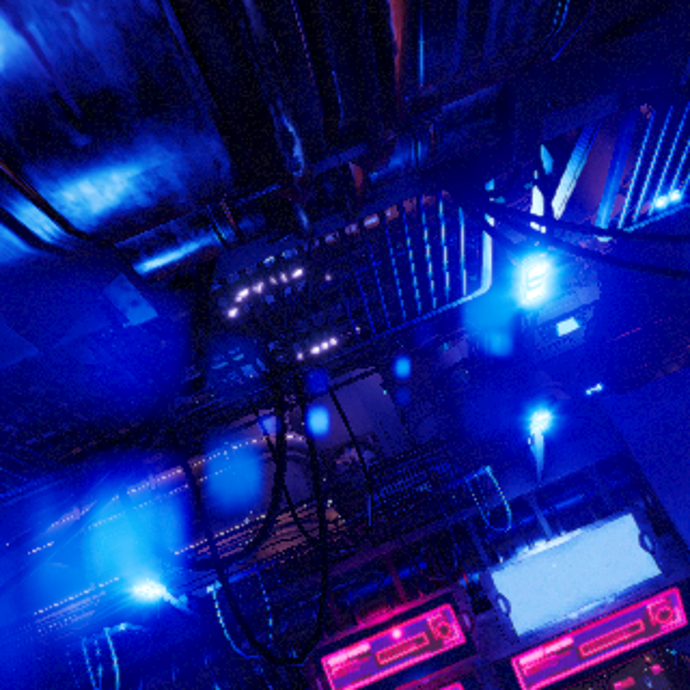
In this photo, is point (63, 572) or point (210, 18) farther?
point (63, 572)

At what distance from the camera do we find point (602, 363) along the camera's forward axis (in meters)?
30.3

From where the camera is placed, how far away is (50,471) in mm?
6954

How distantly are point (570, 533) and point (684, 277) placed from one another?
11918mm

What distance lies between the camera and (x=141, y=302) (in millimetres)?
3198

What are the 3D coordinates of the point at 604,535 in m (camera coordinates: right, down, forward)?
(5.50, 4.06, 14.14)

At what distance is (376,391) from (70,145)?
170 ft

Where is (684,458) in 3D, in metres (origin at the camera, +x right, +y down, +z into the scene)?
(7.45, 2.51, 14.73)

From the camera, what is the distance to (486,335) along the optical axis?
29315mm

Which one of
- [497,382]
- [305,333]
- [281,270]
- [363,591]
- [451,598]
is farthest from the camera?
[497,382]

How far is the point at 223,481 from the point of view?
41.8 meters

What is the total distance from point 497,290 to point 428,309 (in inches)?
856

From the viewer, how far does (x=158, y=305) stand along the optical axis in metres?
3.35

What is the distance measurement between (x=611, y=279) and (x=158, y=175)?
2380cm

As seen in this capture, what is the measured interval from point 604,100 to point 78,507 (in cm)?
4239

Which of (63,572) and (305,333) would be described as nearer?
(305,333)

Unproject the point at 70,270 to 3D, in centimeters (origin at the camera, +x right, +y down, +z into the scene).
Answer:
(-89, -23, 230)

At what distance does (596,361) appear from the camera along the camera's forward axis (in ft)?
97.6

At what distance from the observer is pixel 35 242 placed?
5.85 ft

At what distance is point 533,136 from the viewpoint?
3.22 m

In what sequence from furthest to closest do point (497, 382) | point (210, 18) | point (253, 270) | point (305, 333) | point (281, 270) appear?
1. point (253, 270)
2. point (497, 382)
3. point (305, 333)
4. point (281, 270)
5. point (210, 18)

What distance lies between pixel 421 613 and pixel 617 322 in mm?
17098

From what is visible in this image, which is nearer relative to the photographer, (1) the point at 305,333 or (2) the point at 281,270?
(2) the point at 281,270
